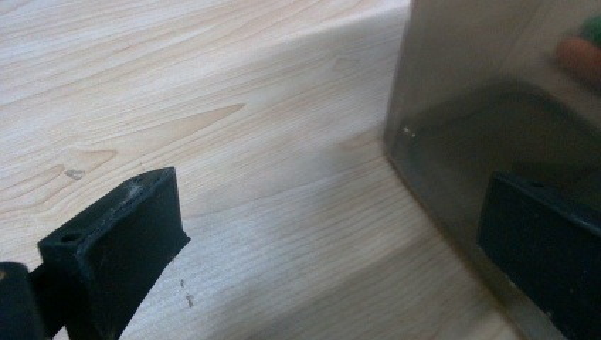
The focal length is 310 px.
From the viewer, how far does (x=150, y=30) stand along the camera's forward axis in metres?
0.219

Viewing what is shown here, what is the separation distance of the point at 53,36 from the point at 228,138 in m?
0.161

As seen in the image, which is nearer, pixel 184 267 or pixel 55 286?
pixel 55 286

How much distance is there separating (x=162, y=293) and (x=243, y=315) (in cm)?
3.5

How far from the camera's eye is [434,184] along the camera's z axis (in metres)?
0.152

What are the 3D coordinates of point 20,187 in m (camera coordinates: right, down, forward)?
(-0.139, 0.009, 0.151)

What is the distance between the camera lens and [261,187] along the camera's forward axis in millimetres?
153

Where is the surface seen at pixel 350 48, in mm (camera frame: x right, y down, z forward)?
(34, -84, 211)

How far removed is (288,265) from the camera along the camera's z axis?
0.437ft

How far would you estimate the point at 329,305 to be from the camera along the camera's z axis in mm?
125

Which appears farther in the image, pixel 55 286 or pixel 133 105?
pixel 133 105

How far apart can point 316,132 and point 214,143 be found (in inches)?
2.22

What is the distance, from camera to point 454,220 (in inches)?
5.59

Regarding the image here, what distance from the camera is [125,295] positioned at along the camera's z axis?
0.222ft

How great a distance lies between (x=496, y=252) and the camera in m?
0.085

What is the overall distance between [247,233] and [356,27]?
0.170m

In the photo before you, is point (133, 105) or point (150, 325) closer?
point (150, 325)
